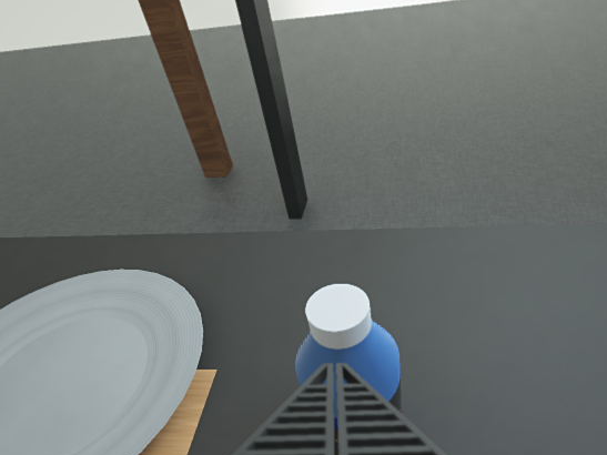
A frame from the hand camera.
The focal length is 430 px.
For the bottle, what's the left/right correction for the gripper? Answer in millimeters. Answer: right: 7 millimetres
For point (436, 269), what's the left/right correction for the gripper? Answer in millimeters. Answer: right: 99 millimetres
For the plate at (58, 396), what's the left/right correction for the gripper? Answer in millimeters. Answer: left: 223 millimetres
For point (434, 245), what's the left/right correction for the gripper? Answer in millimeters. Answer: right: 103 millimetres
